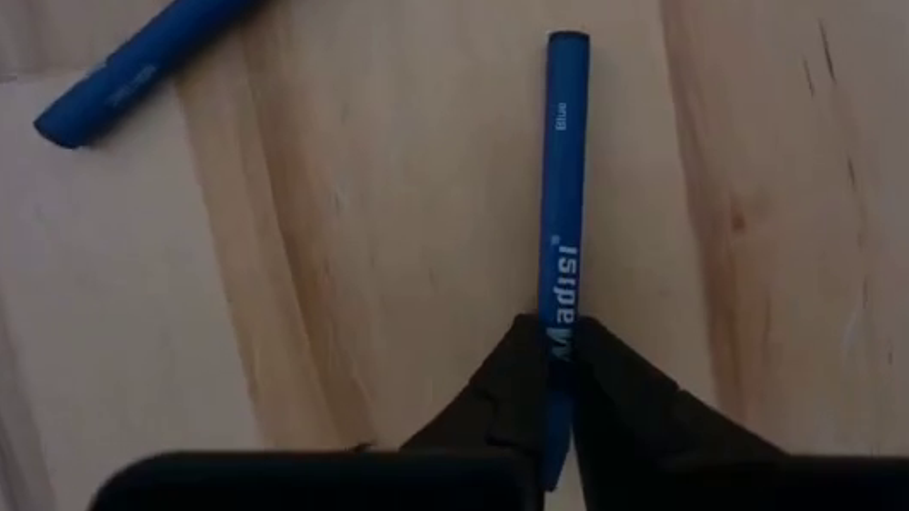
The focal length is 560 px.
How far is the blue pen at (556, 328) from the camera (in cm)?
10.2
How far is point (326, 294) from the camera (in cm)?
10.6
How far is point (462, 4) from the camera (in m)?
0.102
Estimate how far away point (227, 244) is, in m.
0.104
